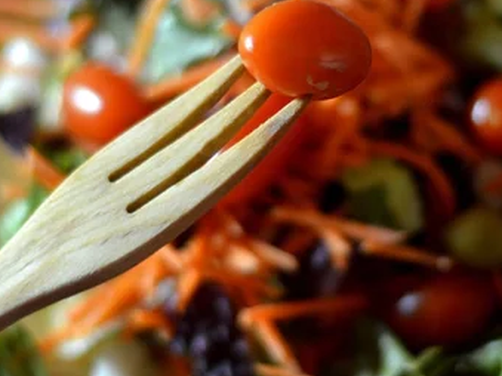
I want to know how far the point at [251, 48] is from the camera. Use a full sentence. Measured from the camera, the point at [251, 48] is 235 millimetres away.
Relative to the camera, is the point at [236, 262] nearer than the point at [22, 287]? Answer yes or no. No
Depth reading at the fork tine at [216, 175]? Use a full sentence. The camera sees the fork tine at [216, 175] at a depth of 233 millimetres.
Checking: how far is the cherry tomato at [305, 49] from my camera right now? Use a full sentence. Relative to the camera, the cherry tomato at [305, 49] sits at a depth of 234 millimetres.
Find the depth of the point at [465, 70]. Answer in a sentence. The distance from the camera to the point at [465, 70] comes out to 331 millimetres.
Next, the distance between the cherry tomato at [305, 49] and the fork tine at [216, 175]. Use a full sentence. Measured point to point, the cherry tomato at [305, 49] and the fork tine at [216, 175] are 28 millimetres apart.
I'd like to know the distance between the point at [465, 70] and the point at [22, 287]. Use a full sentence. Going straight from the point at [465, 70] to the point at [22, 287] covers 141 millimetres.
